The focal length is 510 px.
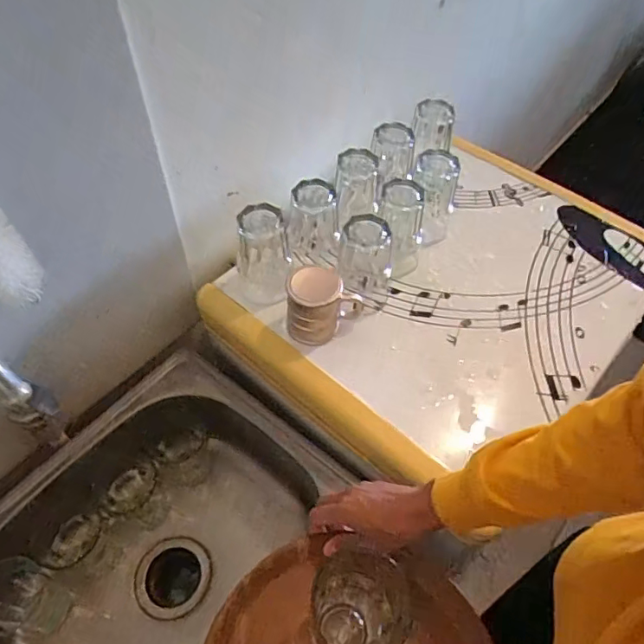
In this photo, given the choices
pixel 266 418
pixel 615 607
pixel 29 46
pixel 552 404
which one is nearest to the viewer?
pixel 615 607

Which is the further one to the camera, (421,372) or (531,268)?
(531,268)

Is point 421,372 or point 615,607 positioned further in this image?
point 421,372

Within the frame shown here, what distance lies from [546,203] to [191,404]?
2.238 ft

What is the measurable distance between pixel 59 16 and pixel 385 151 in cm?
49.2

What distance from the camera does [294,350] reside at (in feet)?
2.326

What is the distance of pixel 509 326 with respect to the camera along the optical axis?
738 mm

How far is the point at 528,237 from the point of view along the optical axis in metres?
0.844

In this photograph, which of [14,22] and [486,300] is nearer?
[14,22]

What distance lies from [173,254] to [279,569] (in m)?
0.435

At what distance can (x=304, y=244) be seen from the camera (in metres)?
0.781

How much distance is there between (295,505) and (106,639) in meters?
0.306

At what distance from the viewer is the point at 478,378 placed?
27.42 inches

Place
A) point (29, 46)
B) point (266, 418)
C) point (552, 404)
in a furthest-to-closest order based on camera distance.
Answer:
point (266, 418) > point (552, 404) > point (29, 46)

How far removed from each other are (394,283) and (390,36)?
38.3 centimetres

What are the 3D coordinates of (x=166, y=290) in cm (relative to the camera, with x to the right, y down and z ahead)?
(-23.1, -4.7, 75.9)

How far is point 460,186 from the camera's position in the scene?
90.3 cm

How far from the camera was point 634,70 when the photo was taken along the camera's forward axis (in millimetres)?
1984

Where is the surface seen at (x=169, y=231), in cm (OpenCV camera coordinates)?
(-20.8, -12.3, 69.5)

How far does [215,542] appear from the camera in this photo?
2.549ft

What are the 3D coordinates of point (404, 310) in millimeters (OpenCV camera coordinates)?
(122, -17, 752)

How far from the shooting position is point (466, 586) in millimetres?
691

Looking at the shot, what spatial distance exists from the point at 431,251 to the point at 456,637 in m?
0.523
